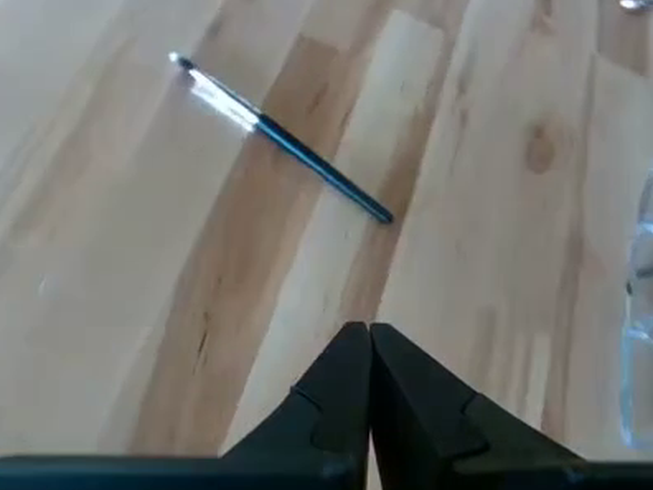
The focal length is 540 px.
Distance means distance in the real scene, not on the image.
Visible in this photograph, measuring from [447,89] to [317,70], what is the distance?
0.077m

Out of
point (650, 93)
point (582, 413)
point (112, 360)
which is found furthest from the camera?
point (650, 93)

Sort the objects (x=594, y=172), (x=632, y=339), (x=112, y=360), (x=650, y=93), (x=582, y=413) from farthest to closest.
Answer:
(x=650, y=93) > (x=594, y=172) > (x=632, y=339) > (x=582, y=413) > (x=112, y=360)

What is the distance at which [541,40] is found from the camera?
0.351 m

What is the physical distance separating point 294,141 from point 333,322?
3.69 inches

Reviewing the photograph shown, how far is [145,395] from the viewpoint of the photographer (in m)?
0.208

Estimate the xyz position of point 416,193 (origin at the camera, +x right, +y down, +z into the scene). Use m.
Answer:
(0.046, -0.026, 0.278)

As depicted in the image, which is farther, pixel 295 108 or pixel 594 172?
pixel 594 172

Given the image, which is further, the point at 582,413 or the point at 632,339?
the point at 632,339

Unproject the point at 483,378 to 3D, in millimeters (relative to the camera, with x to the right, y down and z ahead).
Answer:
(73, 62, 245)

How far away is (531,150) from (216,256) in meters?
0.191

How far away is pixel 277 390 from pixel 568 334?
14.9cm

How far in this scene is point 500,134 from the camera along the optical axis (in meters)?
0.308

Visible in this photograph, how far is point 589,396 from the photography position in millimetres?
255

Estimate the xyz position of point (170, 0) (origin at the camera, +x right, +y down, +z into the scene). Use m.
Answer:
(-0.084, -0.131, 0.290)

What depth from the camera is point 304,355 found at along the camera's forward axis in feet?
0.754

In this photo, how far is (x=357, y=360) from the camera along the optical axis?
0.085 metres

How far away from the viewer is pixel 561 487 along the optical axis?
39 mm

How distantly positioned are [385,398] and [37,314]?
17.6cm

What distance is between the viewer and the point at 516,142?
0.309 meters

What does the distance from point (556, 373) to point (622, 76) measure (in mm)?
220

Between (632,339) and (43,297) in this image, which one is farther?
(632,339)

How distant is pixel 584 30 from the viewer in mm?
367
